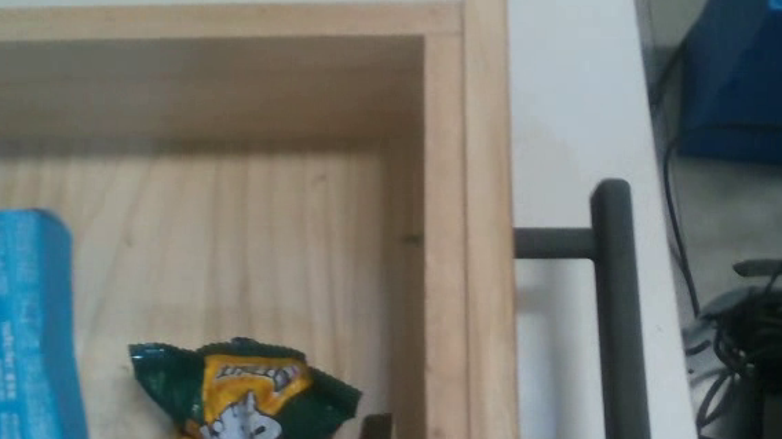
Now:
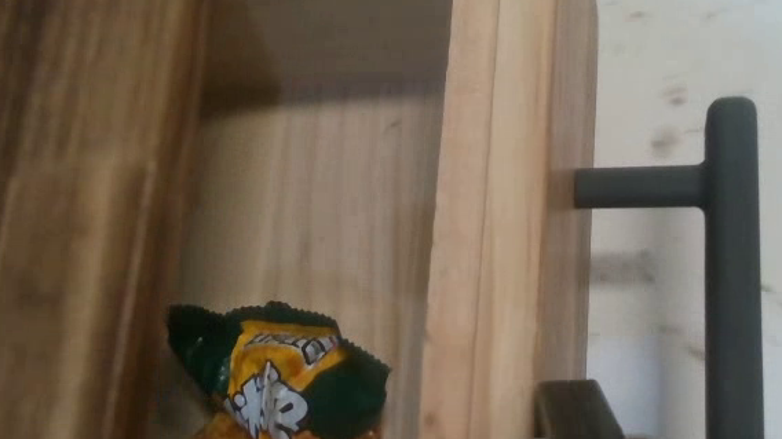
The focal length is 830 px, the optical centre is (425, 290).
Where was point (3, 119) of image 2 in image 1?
out of view
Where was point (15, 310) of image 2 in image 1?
out of view
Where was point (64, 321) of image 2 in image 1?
out of view
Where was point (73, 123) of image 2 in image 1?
out of view
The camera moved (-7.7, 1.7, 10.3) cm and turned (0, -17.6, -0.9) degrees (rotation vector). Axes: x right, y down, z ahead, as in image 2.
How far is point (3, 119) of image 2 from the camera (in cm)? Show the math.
Same point in image 1: out of view, so can't triangulate
Depth ≈ 25.8 cm
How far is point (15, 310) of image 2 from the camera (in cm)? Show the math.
Same point in image 1: out of view, so can't triangulate
Depth ≈ 23.6 cm
